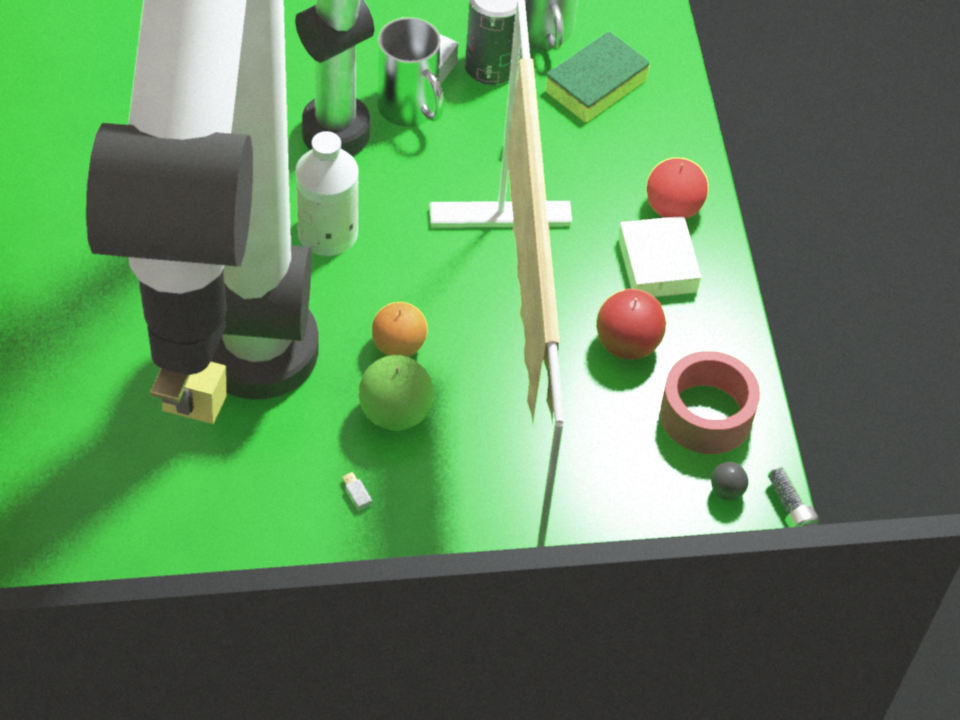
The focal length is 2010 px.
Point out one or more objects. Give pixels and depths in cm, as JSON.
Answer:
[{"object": "plug", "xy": [356, 492], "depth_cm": 206.3}]

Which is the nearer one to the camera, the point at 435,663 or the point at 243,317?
the point at 435,663

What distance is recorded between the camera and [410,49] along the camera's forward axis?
2.362 meters

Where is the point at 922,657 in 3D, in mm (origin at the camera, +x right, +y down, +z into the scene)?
(593, 399, 2697)

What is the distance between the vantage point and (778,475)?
2087 millimetres

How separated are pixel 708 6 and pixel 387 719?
188.9 centimetres

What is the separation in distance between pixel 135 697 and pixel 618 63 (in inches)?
41.26

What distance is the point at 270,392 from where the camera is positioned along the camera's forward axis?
6.968ft

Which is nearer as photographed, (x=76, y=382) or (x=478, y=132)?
(x=76, y=382)

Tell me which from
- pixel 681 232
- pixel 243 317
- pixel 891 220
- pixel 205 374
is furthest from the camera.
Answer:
pixel 891 220

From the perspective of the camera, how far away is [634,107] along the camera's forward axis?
2.406 metres

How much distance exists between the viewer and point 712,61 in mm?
3314

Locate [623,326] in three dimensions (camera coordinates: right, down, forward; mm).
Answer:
(152, -36, 2139)

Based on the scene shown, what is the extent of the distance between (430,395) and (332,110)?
0.393 m

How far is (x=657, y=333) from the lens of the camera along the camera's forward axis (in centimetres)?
214.9

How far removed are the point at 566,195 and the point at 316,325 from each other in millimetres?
355

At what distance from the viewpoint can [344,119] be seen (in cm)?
230.3

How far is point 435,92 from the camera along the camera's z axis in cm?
229.3
